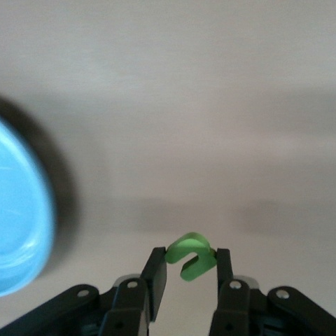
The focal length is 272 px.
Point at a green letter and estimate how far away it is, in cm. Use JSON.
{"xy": [187, 246], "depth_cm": 14.8}
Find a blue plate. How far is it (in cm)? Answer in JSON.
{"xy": [10, 230], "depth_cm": 25.6}
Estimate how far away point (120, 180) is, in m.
0.23
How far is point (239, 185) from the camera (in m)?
0.23
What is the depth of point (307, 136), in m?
0.21
